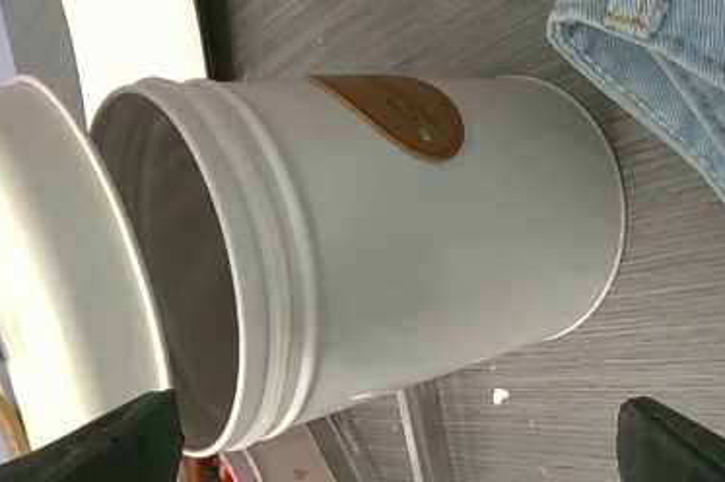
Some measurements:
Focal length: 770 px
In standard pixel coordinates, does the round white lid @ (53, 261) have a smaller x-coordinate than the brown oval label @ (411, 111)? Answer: yes
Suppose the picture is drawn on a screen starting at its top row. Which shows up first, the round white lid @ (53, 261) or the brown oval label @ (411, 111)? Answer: the brown oval label
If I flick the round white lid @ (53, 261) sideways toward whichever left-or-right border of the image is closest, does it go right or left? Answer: left
